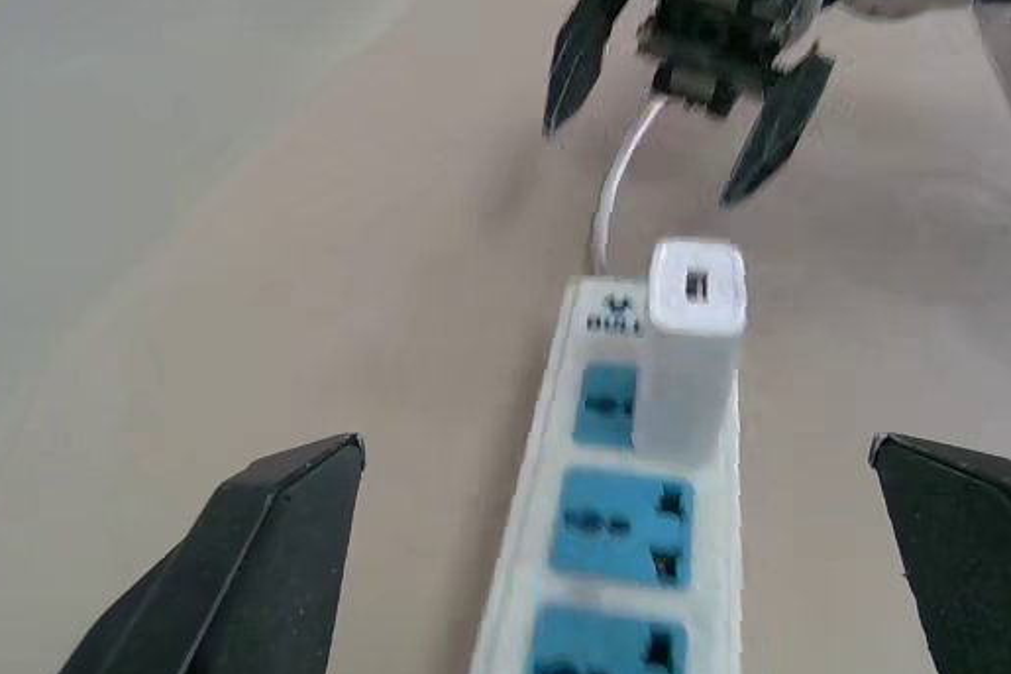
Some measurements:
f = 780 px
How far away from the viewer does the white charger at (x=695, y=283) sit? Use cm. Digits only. 19.0
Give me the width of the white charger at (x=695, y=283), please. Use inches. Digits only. 0.9
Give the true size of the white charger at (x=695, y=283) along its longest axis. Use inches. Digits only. 2.3
